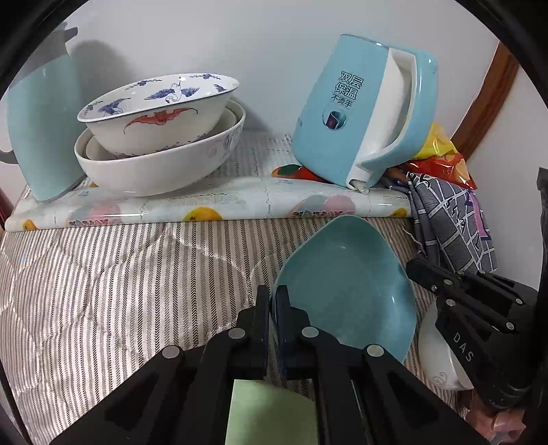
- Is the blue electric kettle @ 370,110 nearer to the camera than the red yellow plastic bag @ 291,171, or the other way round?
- the blue electric kettle
